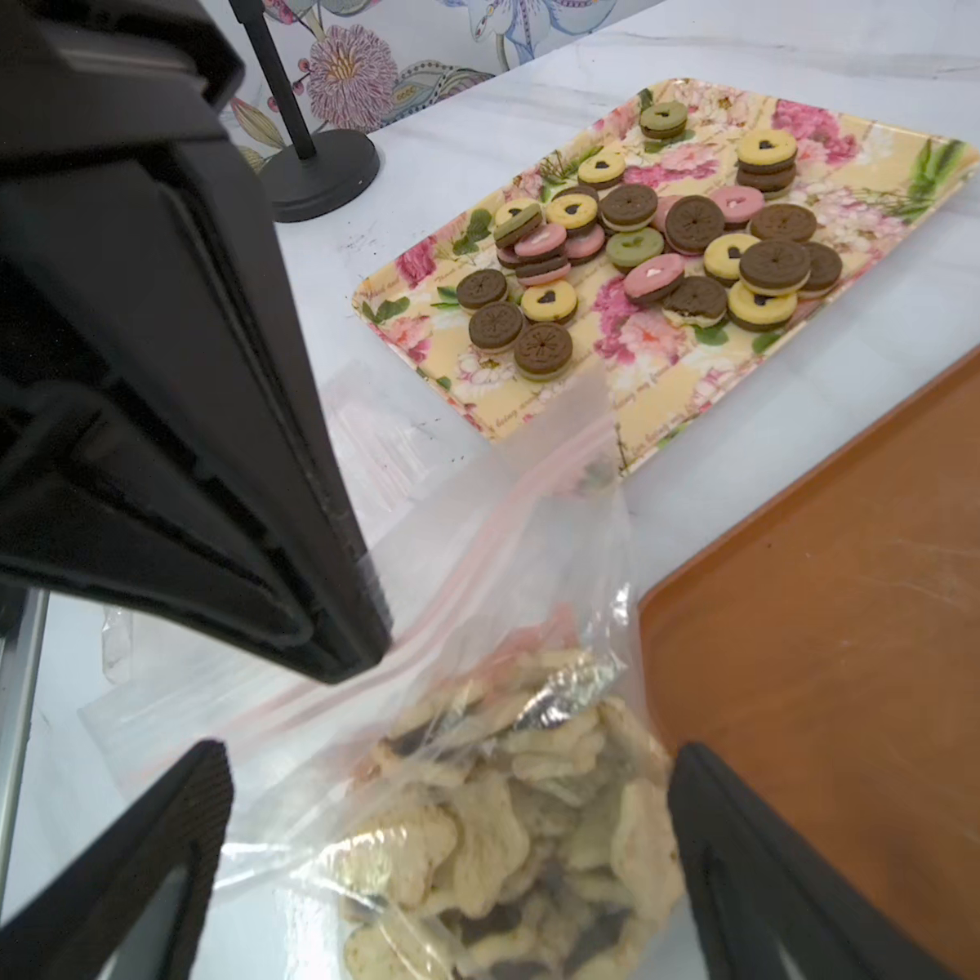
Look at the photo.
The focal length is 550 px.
- the floral tray at pixel (872, 169) relative offset (hand frame) (millimeters): right by 240, up by 91, forward by 291
